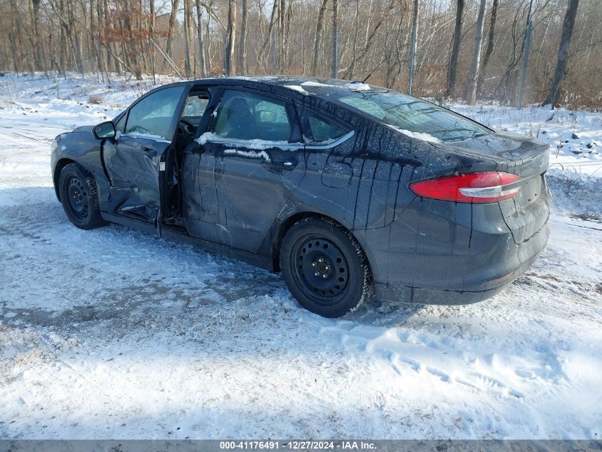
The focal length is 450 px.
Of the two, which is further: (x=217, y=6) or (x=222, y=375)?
(x=217, y=6)

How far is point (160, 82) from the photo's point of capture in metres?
23.8

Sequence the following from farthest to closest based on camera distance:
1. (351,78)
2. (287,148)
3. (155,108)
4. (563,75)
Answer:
(351,78)
(563,75)
(155,108)
(287,148)

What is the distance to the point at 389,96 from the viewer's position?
3.89 m

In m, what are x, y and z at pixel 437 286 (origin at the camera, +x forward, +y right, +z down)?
(2.92, 0.88, 0.39)

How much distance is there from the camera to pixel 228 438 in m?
2.26

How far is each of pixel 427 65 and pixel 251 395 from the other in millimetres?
17462

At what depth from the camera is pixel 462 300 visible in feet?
9.58

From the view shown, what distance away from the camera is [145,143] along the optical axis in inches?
170

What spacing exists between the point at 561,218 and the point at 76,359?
5.56 meters

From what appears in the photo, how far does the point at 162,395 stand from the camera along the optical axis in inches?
101

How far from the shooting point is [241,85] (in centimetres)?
382

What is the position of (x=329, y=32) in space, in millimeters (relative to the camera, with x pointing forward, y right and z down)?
(25702, 1648, -11031)

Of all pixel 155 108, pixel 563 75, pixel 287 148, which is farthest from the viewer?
pixel 563 75

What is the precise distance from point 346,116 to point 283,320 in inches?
61.3

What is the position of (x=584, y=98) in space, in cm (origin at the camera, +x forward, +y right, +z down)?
(1241, 781, -352)

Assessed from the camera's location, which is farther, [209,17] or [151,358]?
[209,17]

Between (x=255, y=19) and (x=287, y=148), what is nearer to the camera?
(x=287, y=148)

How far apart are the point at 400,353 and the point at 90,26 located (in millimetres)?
34499

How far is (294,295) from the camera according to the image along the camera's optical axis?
3568 mm

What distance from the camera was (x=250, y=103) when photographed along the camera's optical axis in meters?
3.74

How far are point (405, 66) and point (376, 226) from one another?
1647 cm

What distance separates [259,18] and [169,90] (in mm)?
32153
